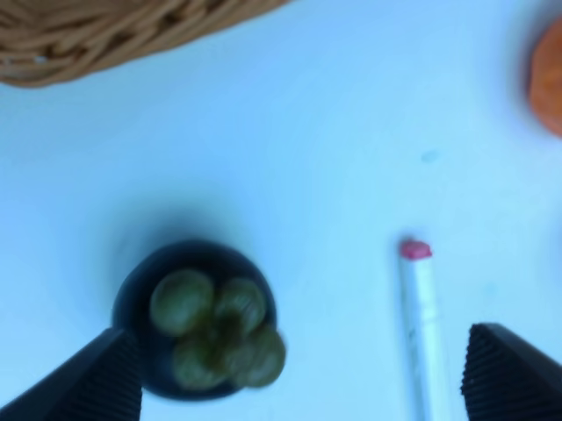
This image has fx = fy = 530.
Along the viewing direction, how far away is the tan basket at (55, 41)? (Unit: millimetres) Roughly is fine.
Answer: 192
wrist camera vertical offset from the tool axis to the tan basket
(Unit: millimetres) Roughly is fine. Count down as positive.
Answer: -57
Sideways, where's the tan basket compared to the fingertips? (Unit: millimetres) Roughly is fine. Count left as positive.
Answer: 85
